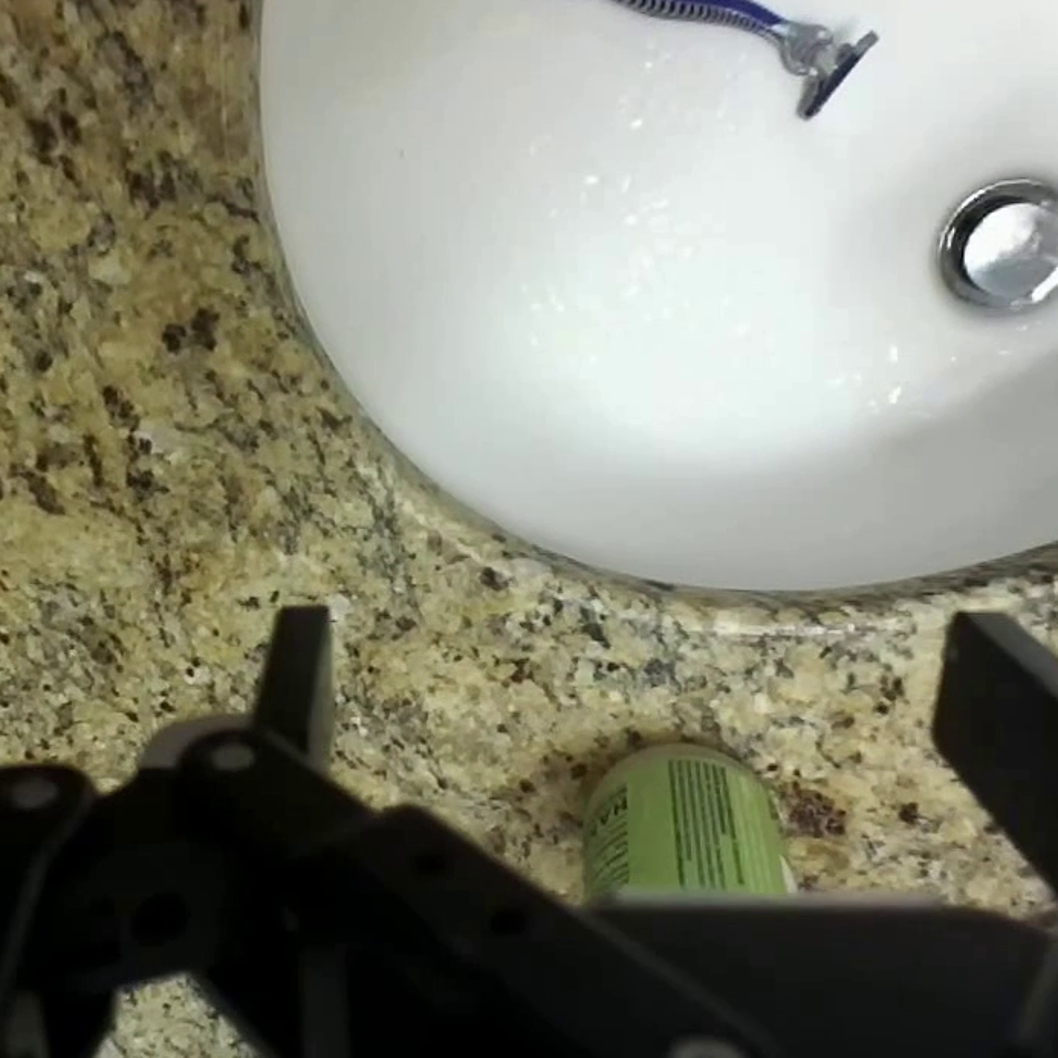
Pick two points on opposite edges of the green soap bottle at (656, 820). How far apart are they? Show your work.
True span: about 6.2 cm
Edges: (584, 821), (779, 819)
Span in the image = sqrt((779 - 584)^2 + (821 - 819)^2) = 195 px
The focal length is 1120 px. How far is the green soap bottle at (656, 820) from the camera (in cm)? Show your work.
Distance = focal length * true span / span in the image = 1120 * 6.2 / 195 = 35.6 cm
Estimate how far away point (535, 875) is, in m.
0.425
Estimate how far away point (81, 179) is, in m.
0.350
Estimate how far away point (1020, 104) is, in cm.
43.2
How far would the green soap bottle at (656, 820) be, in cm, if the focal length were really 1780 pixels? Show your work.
Distance = focal length * true span / span in the image = 1780 * 6.2 / 195 = 56.6 cm
